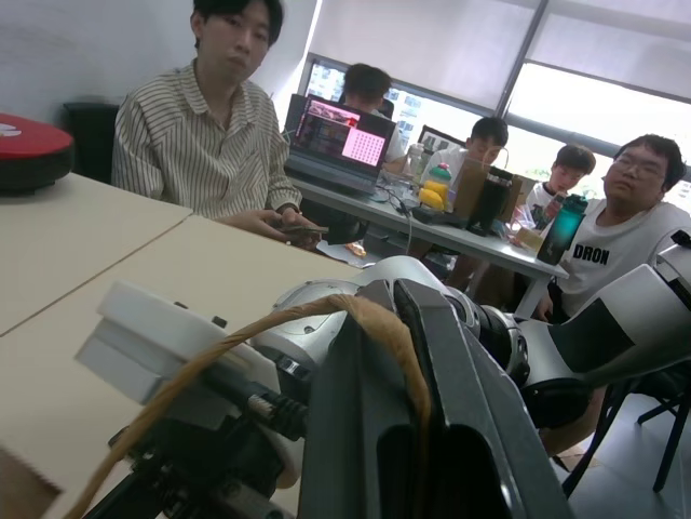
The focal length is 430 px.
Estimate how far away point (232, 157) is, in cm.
101.1
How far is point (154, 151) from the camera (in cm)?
95.9
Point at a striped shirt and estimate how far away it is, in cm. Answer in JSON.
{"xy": [176, 157], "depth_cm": 96.0}
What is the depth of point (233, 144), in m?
1.00
